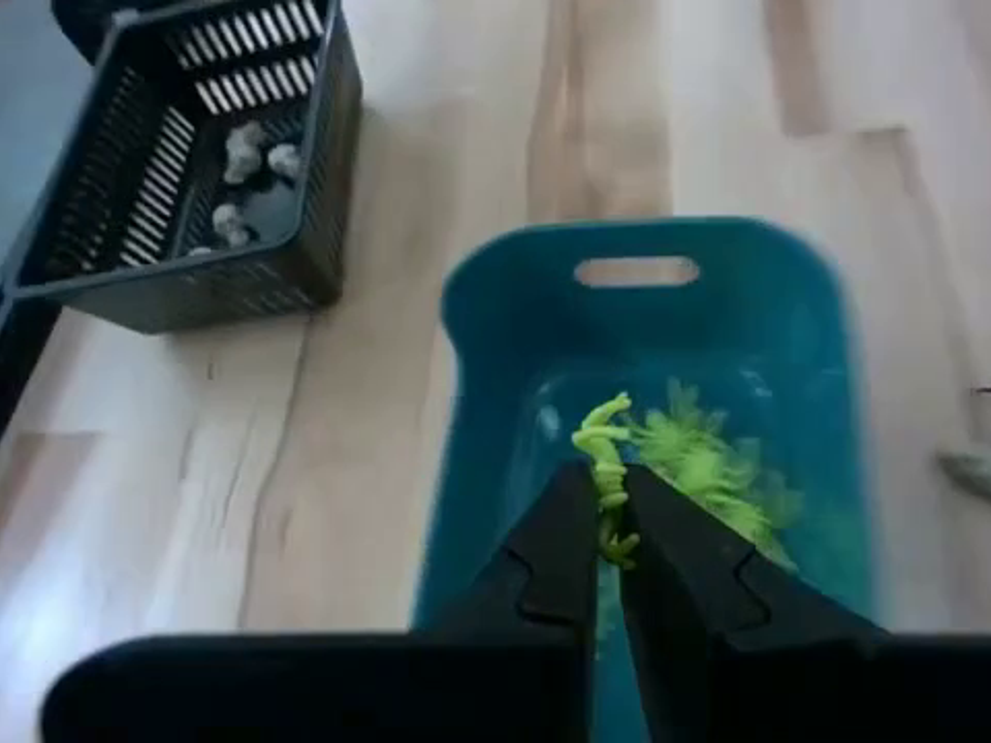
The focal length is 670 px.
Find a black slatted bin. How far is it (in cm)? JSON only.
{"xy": [207, 69], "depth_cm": 31.4}
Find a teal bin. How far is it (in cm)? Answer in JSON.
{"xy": [566, 341], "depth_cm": 21.5}
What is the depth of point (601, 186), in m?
0.27
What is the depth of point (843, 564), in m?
0.15
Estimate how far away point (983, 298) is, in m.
0.21
